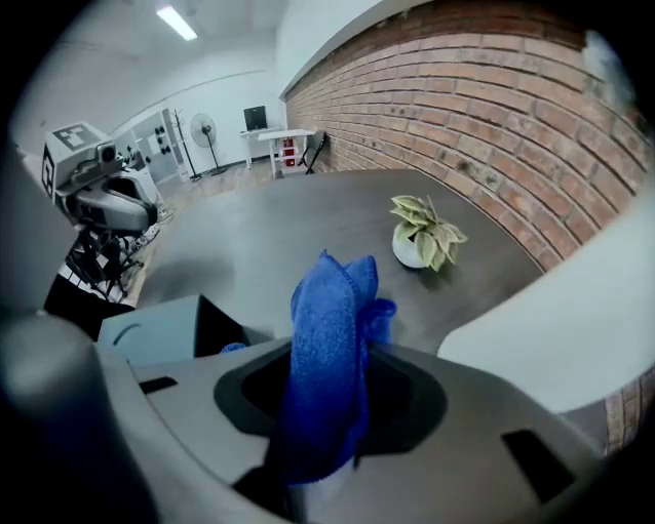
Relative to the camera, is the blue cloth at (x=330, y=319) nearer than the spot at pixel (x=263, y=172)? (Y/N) Y
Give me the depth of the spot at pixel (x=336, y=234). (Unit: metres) Depth: 0.239 m.
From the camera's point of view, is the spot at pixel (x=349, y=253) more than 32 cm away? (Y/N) N
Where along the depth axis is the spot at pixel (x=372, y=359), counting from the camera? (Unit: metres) 0.079 m, roughly.
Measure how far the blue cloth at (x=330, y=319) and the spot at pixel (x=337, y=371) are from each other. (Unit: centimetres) ~2.9 cm
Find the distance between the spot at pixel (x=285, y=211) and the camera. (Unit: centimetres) The spot at pixel (x=285, y=211) sits about 28.5 cm away.
